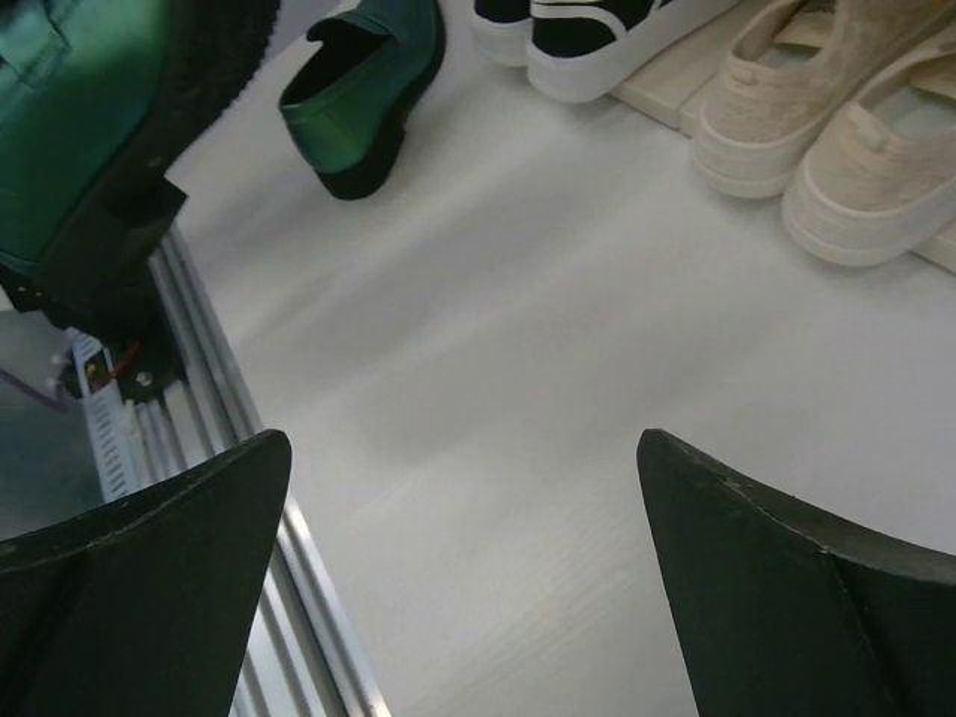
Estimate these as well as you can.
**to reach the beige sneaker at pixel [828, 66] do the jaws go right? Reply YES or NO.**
YES

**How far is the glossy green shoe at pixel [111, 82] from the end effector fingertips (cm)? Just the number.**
25.1

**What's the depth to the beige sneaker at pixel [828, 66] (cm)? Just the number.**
33.9

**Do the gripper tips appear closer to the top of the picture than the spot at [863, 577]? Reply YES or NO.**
YES

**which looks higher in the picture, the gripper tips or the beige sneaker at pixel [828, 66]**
the beige sneaker at pixel [828, 66]

